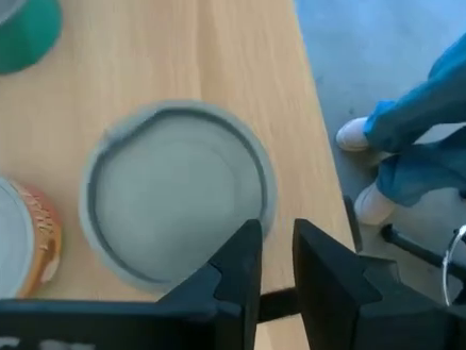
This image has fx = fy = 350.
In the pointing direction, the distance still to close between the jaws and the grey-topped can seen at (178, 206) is 0.053 meters.
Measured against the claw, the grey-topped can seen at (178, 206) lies left.
